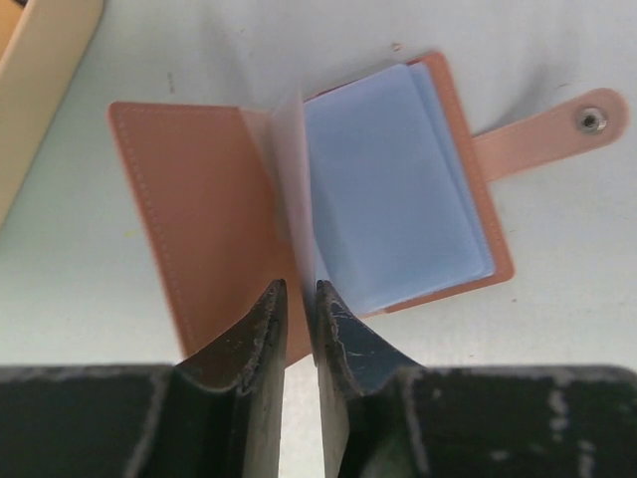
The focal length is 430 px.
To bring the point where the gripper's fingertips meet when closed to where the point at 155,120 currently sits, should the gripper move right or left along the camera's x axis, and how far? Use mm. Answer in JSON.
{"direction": "left", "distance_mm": 49}

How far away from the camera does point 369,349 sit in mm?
87

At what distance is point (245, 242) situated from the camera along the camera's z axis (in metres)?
0.162

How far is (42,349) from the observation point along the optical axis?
212 mm

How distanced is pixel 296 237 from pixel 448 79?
3.86 inches

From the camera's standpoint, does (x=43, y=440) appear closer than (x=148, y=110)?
Yes

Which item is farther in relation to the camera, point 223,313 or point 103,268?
point 103,268

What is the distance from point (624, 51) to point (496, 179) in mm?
75

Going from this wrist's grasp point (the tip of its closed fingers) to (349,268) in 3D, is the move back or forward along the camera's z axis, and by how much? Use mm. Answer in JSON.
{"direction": "forward", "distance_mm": 40}

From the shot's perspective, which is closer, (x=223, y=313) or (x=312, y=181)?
(x=223, y=313)

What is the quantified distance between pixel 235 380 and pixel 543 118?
18.1 cm

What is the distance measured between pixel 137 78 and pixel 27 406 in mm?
202

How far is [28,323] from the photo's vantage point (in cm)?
21.2

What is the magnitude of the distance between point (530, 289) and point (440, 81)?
10.1 cm

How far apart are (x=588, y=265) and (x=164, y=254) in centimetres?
17.8

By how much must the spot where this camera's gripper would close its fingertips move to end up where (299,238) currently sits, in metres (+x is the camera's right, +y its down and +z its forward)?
(-0.001, -0.019, 0.021)

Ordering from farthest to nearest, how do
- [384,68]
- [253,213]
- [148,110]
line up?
[384,68] → [253,213] → [148,110]

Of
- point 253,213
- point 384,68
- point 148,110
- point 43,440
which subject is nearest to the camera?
point 43,440

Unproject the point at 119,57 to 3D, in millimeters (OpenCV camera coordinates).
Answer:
(-95, -87, 201)

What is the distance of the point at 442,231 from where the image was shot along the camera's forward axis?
18.9 centimetres

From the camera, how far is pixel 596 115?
0.605 ft

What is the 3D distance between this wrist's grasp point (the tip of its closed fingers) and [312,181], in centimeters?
5.7

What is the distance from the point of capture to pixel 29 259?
209mm

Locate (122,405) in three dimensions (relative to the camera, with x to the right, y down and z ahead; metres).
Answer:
(-0.015, 0.013, 0.031)

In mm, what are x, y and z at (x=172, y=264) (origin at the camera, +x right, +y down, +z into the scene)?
(-46, 8, 134)

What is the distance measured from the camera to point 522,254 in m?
0.193

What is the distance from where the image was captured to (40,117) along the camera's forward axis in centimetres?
19.0
